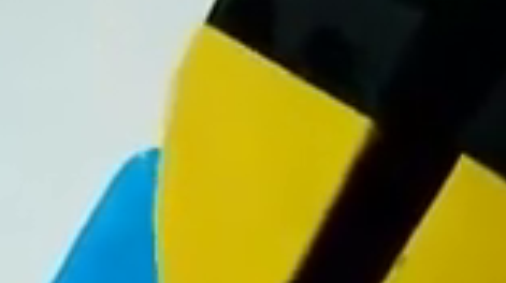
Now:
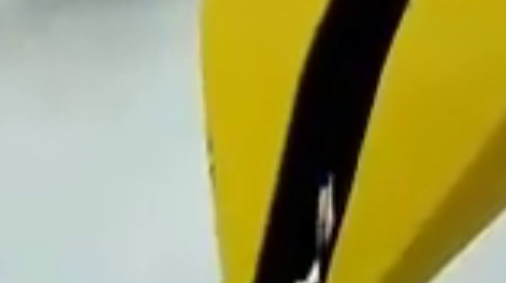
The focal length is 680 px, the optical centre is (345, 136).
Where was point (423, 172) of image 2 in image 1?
moved
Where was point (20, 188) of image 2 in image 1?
hidden
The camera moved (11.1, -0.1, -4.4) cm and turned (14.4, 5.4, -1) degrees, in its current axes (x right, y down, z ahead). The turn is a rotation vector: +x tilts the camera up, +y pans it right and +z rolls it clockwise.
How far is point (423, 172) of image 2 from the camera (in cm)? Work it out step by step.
Same point in image 1: it moved, so can't triangulate
Estimated depth ≈ 7.0 cm
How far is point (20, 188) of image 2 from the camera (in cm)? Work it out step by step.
Same point in image 1: hidden, so can't triangulate
Estimated depth ≈ 33.1 cm
